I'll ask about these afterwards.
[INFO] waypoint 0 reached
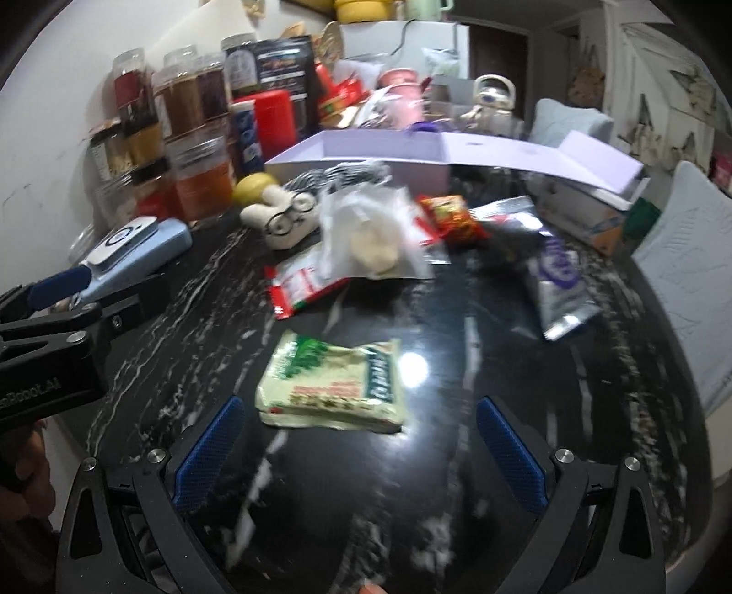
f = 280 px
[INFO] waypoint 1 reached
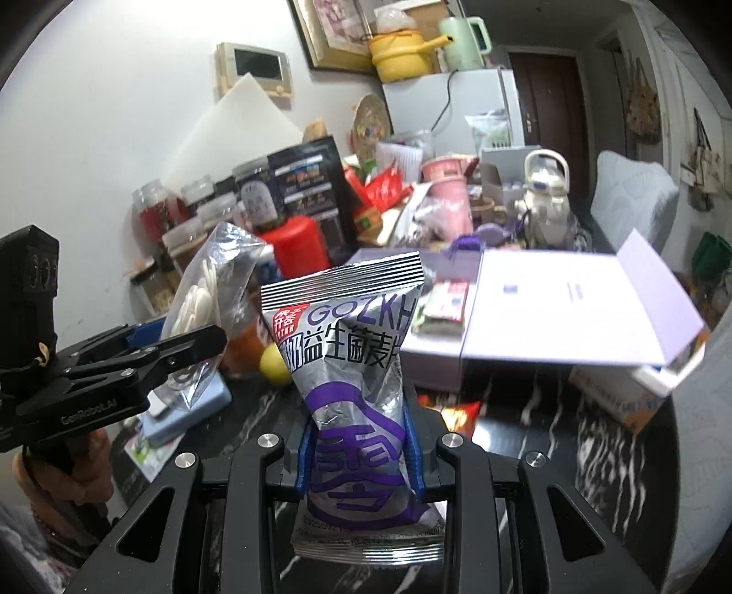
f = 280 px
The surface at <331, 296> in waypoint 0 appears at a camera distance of twenty-one centimetres.
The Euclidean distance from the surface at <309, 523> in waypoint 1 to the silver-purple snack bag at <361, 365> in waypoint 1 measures seven centimetres.
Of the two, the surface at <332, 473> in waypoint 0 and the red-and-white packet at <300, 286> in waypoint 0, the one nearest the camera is the surface at <332, 473> in waypoint 0.
